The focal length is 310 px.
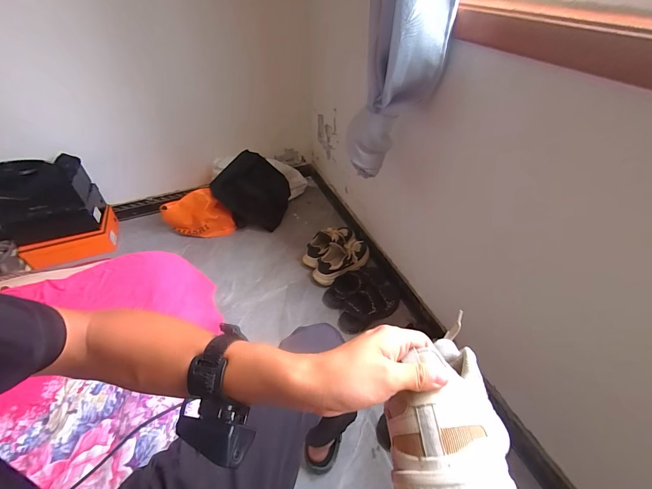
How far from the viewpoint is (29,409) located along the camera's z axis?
56.2 centimetres

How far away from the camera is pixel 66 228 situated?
1.569 metres

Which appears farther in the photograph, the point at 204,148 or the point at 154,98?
the point at 204,148

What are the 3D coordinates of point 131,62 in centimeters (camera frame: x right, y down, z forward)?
(-100.8, -94.2, 158.7)

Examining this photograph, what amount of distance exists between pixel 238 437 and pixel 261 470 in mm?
216

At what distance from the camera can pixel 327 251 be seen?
1412 millimetres

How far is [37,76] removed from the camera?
5.216ft

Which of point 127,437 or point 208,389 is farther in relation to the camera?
point 127,437

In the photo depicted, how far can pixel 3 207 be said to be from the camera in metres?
1.461

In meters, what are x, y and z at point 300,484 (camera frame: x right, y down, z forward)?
(-0.074, 0.709, 0.903)

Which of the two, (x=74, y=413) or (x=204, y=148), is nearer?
(x=74, y=413)

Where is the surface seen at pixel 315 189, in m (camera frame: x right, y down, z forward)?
(-0.071, -0.361, 2.015)

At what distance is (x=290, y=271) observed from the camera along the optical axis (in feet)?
4.834

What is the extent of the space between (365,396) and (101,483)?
51.5 centimetres

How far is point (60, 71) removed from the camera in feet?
5.213

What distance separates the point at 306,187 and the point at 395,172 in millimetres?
844

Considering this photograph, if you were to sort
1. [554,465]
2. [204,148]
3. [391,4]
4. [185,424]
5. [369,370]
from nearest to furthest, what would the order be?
[369,370] → [185,424] → [391,4] → [554,465] → [204,148]

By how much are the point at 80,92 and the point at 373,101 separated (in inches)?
68.41

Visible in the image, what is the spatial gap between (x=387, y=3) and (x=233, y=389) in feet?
2.753

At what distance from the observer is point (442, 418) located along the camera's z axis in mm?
239

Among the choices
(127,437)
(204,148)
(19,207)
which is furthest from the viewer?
(204,148)

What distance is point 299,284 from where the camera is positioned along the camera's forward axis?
1.421 m

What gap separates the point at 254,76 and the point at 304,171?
664 mm
